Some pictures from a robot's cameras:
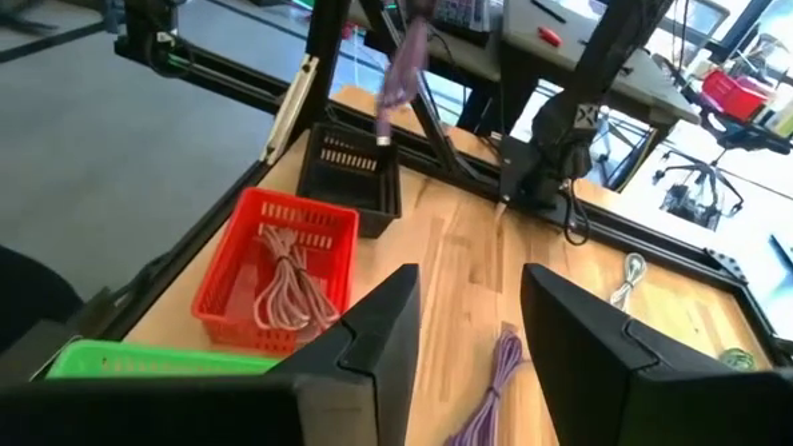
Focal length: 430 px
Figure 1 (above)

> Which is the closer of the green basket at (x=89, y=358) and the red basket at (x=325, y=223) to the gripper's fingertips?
The green basket.
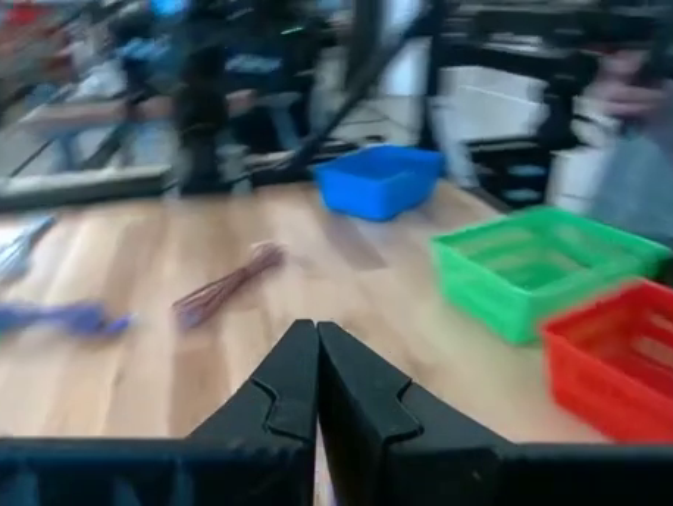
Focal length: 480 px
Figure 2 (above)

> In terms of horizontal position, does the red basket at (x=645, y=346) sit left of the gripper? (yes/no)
No.
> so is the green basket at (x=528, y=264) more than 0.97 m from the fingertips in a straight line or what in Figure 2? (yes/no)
No.
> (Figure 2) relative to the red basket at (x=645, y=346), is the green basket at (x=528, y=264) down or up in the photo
Up.
